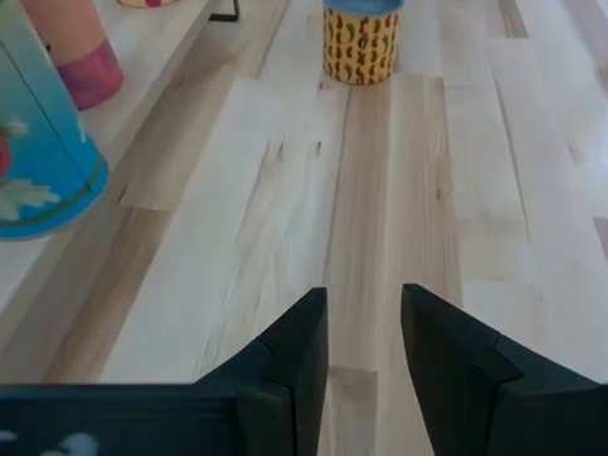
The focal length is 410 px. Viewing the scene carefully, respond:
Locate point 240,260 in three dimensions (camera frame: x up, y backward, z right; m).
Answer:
(-0.019, -0.236, -0.036)

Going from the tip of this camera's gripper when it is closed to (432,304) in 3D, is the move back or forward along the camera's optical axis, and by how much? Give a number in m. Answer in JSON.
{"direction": "back", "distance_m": 0.019}

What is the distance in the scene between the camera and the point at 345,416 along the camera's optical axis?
18.3 cm

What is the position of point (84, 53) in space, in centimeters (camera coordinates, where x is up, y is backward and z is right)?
(10.0, -24.1, -12.6)

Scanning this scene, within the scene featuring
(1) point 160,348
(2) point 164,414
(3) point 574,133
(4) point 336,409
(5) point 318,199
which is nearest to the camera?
(2) point 164,414

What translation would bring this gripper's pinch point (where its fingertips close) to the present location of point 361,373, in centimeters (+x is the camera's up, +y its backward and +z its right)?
(-4.9, -8.5, 1.2)

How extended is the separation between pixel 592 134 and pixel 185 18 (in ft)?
1.061

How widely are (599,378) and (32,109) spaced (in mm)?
284

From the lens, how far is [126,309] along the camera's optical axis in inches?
8.62

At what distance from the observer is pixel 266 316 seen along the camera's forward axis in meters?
0.214

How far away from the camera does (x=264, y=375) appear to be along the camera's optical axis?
0.061 meters

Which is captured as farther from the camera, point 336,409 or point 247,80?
point 247,80

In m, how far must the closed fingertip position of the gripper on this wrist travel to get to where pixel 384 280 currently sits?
0.120

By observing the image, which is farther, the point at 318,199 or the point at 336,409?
the point at 318,199

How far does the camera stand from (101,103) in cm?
25.6

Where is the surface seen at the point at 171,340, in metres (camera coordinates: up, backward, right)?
(-0.056, -0.208, -0.066)

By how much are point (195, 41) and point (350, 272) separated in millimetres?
285

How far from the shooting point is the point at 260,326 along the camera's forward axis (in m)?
0.211

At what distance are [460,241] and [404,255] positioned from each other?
0.036 meters

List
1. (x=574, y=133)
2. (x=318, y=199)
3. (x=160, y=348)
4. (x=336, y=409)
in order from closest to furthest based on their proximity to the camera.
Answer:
1. (x=336, y=409)
2. (x=160, y=348)
3. (x=318, y=199)
4. (x=574, y=133)

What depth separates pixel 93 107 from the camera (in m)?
0.254

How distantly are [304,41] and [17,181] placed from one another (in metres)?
0.287

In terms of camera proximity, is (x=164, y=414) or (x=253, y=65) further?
(x=253, y=65)

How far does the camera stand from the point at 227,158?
0.948 ft

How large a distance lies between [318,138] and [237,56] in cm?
13.4

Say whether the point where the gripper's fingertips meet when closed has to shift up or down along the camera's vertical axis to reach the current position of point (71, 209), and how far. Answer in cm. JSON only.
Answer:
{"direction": "up", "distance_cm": 2.9}

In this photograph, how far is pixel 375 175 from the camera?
0.275m
